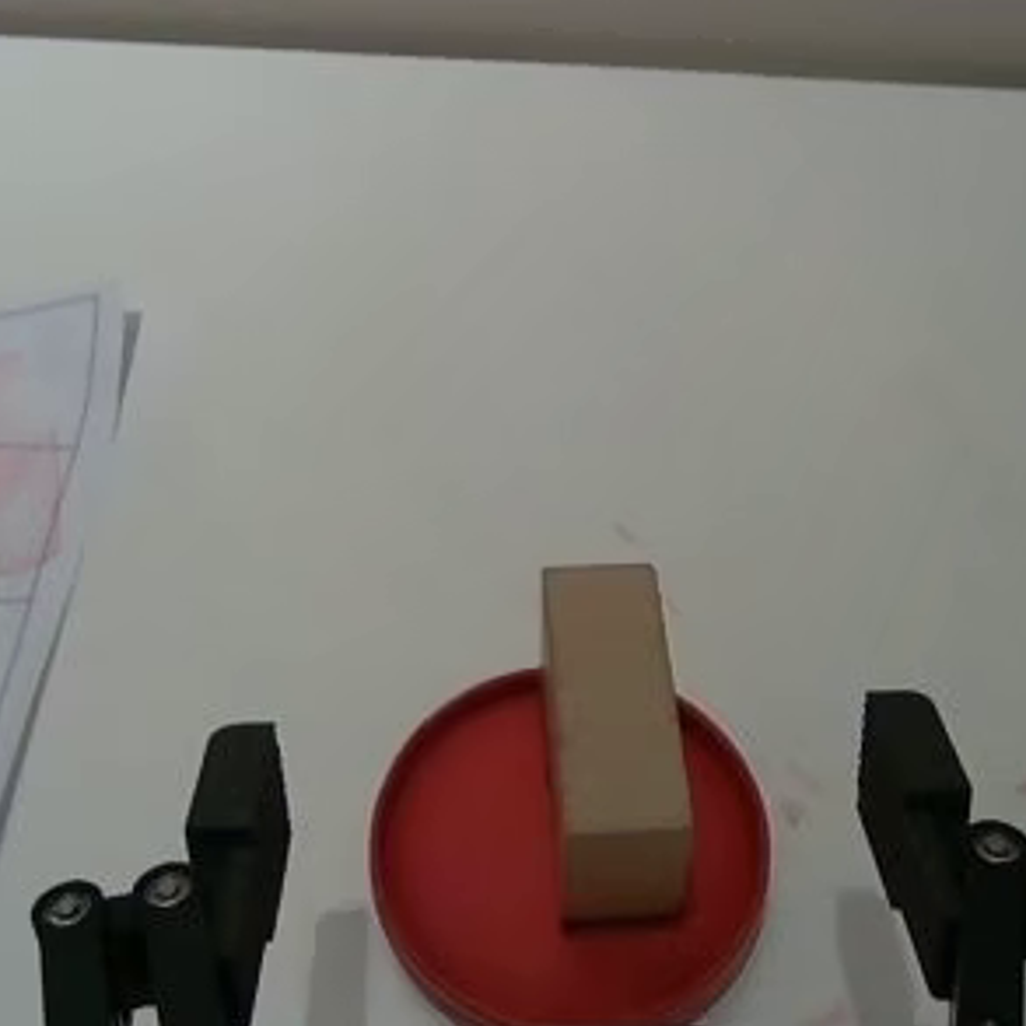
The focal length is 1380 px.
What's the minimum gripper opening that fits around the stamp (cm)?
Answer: 2.0 centimetres
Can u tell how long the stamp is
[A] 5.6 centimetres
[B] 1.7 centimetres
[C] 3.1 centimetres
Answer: [A]
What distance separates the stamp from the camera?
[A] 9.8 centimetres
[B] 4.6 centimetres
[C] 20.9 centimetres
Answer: [C]
